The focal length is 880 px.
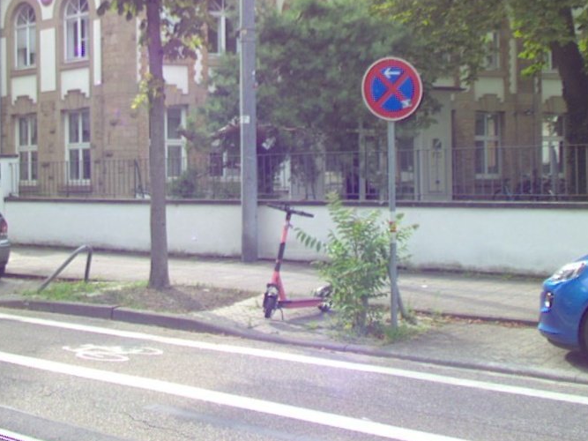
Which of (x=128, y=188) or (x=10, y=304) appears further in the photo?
(x=128, y=188)

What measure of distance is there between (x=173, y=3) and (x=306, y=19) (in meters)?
10.7

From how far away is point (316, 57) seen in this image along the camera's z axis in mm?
20687

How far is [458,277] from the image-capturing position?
12.8m

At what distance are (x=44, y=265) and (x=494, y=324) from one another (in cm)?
842

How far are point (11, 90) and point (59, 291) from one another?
17.7 metres

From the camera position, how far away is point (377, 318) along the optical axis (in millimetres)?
9260

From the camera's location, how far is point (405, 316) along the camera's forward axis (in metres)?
9.07

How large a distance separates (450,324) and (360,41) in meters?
11.8

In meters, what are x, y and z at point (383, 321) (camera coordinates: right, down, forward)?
(0.88, 0.99, 9.29)

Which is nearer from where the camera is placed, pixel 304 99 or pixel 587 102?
pixel 304 99

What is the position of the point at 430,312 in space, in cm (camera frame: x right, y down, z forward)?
(144, 97, 1003)

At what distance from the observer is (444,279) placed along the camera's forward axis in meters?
12.7

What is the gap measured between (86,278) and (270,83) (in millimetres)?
8221

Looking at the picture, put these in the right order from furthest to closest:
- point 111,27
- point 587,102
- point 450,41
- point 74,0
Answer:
point 74,0
point 111,27
point 587,102
point 450,41

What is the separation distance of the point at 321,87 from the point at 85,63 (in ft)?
28.3

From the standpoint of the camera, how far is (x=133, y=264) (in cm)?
1500

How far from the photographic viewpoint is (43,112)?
2650cm

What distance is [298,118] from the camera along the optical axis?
787 inches

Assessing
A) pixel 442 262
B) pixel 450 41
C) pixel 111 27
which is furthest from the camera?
pixel 111 27

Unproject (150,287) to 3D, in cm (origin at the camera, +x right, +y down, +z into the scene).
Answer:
(-178, 80, 1078)

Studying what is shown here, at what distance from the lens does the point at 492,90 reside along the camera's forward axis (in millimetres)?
31403

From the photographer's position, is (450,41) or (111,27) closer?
(450,41)
